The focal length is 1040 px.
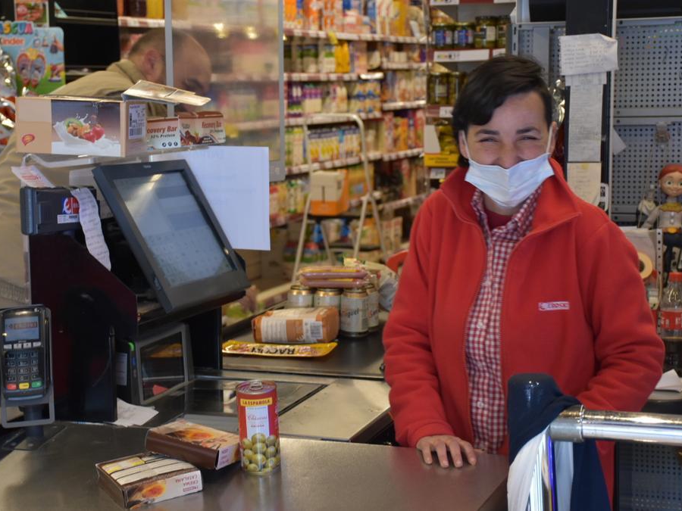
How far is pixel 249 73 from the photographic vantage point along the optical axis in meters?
4.48

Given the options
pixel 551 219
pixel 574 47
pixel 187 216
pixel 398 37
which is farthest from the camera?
pixel 398 37

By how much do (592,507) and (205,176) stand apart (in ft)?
5.61

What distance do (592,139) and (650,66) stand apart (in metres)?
0.50

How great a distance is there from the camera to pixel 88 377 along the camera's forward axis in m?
2.38

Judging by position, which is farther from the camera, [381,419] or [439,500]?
[381,419]

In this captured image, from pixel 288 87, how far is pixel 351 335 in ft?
16.0

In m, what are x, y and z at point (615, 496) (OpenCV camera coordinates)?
(0.79, 0.70, 3.00)

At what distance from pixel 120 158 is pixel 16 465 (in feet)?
3.43

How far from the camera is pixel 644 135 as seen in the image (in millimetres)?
4382

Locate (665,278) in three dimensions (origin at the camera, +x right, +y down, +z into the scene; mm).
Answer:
(1303, 94, 4172)

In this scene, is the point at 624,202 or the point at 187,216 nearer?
the point at 187,216

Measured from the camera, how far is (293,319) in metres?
3.39

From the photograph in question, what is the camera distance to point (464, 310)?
2253mm

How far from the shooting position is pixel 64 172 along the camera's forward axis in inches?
112

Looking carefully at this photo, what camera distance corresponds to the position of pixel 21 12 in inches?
208

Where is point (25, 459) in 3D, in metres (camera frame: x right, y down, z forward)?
(-0.64, 0.42, 2.11)

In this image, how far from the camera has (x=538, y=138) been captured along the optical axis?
2277 millimetres

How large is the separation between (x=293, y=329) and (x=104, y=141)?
113 cm

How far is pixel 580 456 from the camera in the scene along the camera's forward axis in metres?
1.52

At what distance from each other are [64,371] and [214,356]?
67 cm

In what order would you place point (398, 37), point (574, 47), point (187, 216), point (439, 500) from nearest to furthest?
point (439, 500)
point (187, 216)
point (574, 47)
point (398, 37)

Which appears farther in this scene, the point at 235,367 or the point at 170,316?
the point at 235,367
